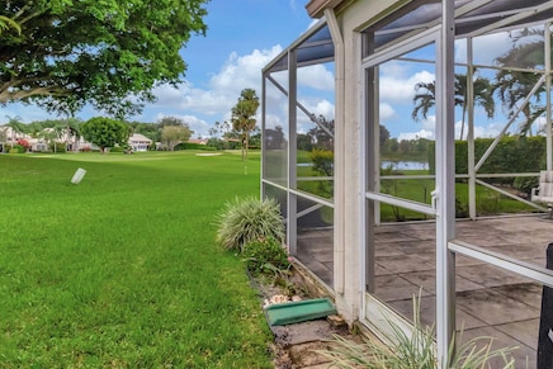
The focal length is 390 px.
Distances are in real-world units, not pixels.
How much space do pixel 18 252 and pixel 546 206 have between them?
8873 millimetres

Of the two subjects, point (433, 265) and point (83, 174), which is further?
point (83, 174)

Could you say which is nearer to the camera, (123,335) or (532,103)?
(123,335)

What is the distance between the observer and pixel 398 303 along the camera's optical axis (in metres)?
3.23

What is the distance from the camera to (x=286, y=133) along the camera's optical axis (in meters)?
5.45

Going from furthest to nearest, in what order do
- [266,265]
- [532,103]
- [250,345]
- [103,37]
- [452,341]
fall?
[103,37] → [532,103] → [266,265] → [250,345] → [452,341]

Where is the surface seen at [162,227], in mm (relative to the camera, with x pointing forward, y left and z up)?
(7741, 2193, -818)

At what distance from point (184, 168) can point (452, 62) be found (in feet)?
79.5

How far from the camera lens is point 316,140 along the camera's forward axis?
4.90 metres

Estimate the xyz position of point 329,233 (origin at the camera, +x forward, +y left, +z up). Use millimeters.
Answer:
(4934, -675, -616)

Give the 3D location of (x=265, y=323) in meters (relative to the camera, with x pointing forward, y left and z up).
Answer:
(3.63, 0.09, -1.26)

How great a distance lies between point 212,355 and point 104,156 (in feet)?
131

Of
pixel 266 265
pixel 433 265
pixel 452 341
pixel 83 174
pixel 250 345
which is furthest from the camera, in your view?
pixel 83 174

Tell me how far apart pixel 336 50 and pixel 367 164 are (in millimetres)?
1044

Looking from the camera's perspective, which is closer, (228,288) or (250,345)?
(250,345)

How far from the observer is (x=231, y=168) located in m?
25.9

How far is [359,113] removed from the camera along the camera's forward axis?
3.10 meters

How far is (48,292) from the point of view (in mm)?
4458

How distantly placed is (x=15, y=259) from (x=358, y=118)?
5245 mm

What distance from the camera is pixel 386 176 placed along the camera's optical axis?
10.7ft

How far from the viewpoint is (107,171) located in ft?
63.5

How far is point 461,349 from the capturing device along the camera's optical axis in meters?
2.16

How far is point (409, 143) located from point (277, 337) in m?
1.99
